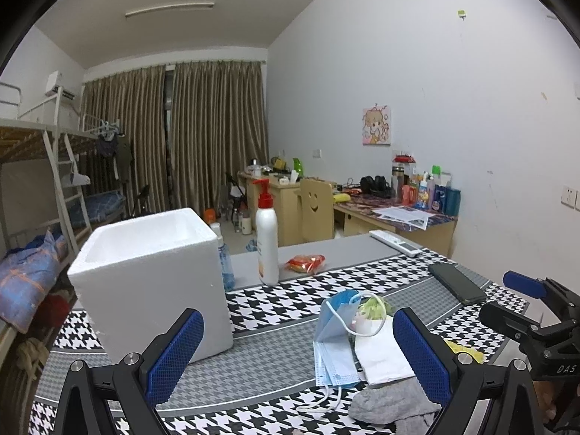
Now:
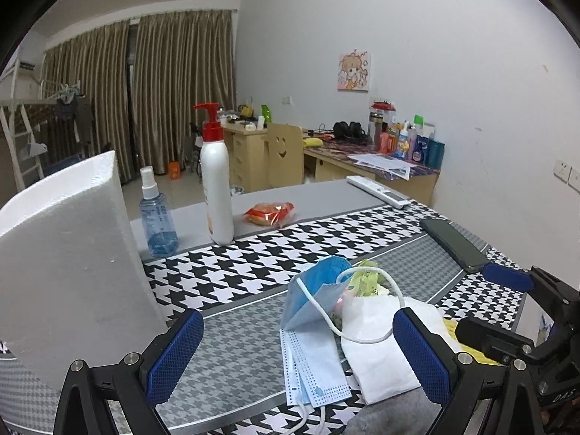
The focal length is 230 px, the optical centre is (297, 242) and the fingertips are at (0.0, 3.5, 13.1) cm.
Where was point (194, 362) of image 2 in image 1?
[251, 360]
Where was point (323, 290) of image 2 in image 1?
[342, 308]
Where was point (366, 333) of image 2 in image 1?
[373, 344]
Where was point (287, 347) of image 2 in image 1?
[318, 352]
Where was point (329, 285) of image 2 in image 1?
[346, 304]
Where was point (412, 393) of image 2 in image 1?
[405, 381]
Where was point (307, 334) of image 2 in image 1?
[332, 344]
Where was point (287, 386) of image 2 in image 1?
[316, 375]
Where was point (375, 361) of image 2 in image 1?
[378, 360]
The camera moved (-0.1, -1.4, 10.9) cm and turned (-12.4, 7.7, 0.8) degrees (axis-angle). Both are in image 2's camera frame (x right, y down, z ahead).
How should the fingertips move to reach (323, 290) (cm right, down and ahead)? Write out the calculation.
Match in image 1: (342, 308)
Lens distortion: too large to triangulate
Estimated depth: about 15.3 cm
Right of the camera = (x - centre x) * depth / focal length = (323 - 297) * 15.3 / 230 = 1.7 cm
Down from the camera = (y - centre y) * depth / focal length = (290 - 242) * 15.3 / 230 = 3.2 cm
Offset = (right, down, depth) - fingertips = (1.7, 3.2, 15.3) - (0.0, 3.5, 13.1) = (1.7, -0.3, 2.2) cm
If I closed now, would that point be between the fingertips? no
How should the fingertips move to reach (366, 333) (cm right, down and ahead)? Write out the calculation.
Match in image 1: (373, 344)
Lens distortion: too large to triangulate
Estimated depth: about 18.8 cm
Right of the camera: about 6.1 cm
Down from the camera: about 8.1 cm
Offset = (right, down, depth) - fingertips = (6.1, 8.1, 18.8) - (0.0, 3.5, 13.1) = (6.1, 4.6, 5.7) cm
If I closed now, would that point be between the fingertips? no
